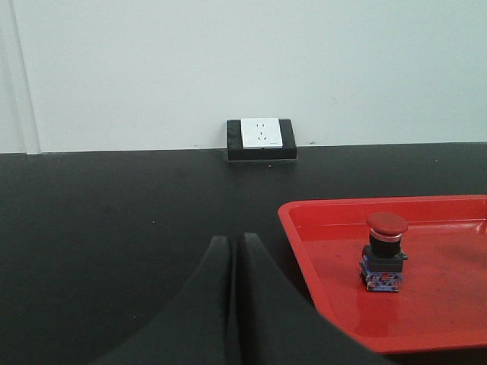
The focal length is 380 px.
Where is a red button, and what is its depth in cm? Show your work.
Location: (386, 223)
Edges: (368, 223), (407, 223)
Size in pixels = 407 - 368 = 39 px
Real size ≈ 3.7 cm
Distance from the camera = focal length × real size / size in pixels = 380 × 3.7 / 39 = 36.1 cm
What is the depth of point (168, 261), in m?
0.454
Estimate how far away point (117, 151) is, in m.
0.863
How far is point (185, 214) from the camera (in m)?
0.569
